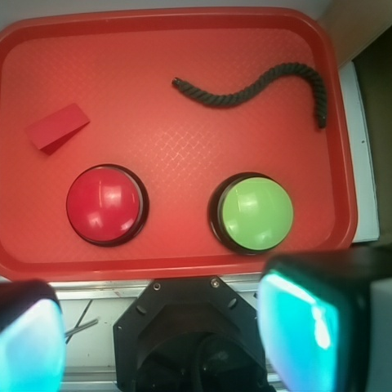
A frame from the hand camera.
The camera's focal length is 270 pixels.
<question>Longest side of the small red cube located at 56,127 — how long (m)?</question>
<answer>About 0.066 m.</answer>
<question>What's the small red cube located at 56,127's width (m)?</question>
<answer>About 0.034 m.</answer>
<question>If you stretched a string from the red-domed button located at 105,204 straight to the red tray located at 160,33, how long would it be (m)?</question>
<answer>About 0.215 m.</answer>
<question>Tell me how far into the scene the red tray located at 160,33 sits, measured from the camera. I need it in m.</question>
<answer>About 0.313 m.</answer>
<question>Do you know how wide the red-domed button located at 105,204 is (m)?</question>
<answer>About 0.083 m.</answer>
